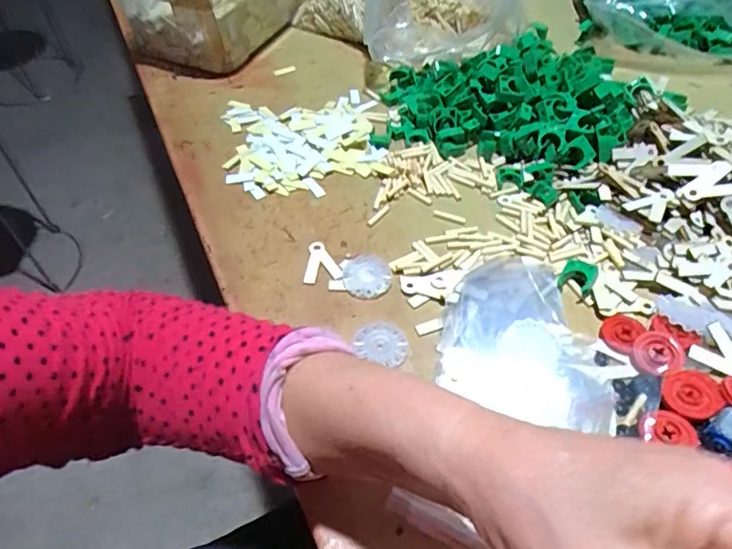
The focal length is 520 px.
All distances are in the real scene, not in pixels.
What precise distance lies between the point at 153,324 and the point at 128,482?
86.4cm

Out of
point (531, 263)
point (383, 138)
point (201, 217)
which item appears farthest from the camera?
point (383, 138)

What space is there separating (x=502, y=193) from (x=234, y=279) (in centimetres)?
25.6

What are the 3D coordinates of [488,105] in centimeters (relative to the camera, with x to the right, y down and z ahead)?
(12.0, -16.7, 51.7)

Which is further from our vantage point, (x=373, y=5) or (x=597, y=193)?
(x=373, y=5)

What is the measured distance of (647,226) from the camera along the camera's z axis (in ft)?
1.457

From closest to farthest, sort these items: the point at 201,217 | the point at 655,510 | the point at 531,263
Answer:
the point at 655,510 → the point at 531,263 → the point at 201,217

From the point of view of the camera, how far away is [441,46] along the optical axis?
1.904ft

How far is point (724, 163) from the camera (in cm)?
44.3

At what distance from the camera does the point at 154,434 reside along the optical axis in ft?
0.989

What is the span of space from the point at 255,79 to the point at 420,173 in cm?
25.3

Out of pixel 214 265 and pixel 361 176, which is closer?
pixel 214 265

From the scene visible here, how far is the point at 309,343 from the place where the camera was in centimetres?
25.6

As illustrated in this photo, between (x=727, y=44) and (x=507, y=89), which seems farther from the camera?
(x=727, y=44)

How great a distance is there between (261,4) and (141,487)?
87.8 cm

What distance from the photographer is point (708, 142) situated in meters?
0.456

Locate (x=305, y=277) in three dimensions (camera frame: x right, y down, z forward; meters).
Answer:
(-0.049, 0.002, 0.425)

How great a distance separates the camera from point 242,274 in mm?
428

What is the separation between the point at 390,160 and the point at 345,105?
0.376 feet

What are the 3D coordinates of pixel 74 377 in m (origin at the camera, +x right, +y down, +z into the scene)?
(-0.144, 0.051, 0.258)

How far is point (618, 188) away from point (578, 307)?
133 mm

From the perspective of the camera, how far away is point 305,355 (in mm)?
251

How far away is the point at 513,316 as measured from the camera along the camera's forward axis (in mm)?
397
